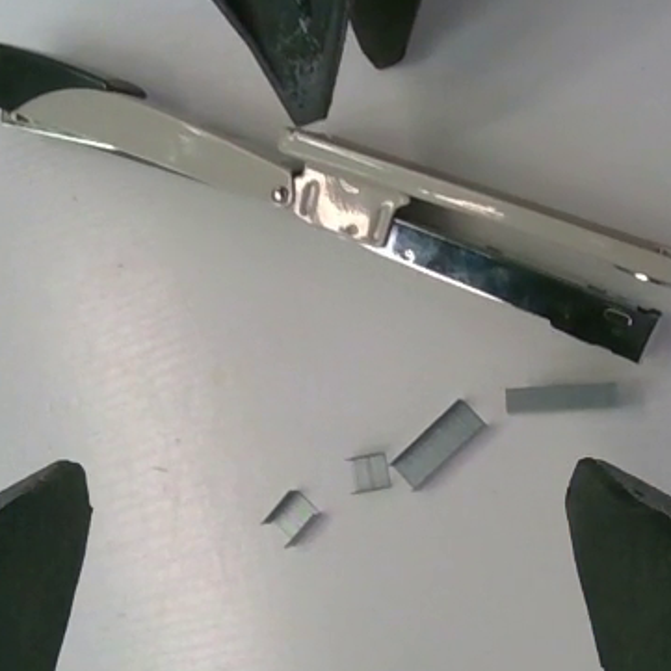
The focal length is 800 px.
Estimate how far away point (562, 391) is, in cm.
27.1
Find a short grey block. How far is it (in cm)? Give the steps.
Location: (567, 396)
Opposite edges: (506, 401), (617, 395)
Apparent span = √((617 − 506)² + (401 − 395)²) = 111 px
Real span ≈ 3.7 cm
Distance from the camera = focal length × real span / apparent span = 800 × 3.7 / 111 = 26.7 cm
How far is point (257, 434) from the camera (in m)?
0.30
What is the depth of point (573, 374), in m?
0.27
